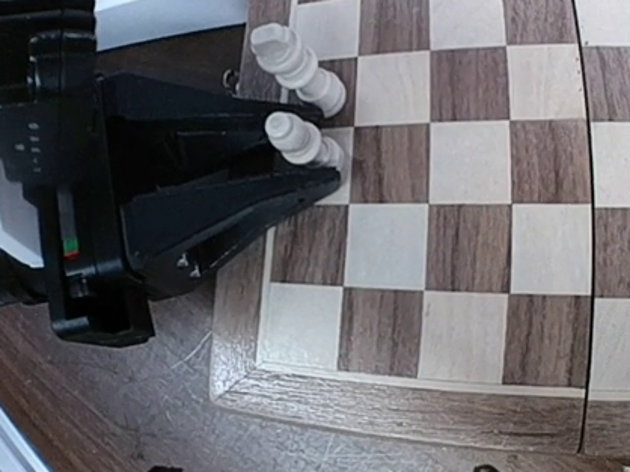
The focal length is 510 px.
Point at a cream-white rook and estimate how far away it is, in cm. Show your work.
Position in the image: (281, 53)
Edges: (282, 85), (314, 53)
Span in pixels = sqrt((314 - 282)^2 + (85 - 53)^2) = 45 px
True span ≈ 1.5 cm
Depth = focal length * true span / span in pixels = 510 * 1.5 / 45 = 17.0 cm
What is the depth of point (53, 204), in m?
0.14
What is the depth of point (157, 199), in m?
0.15
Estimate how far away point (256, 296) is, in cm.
19.7
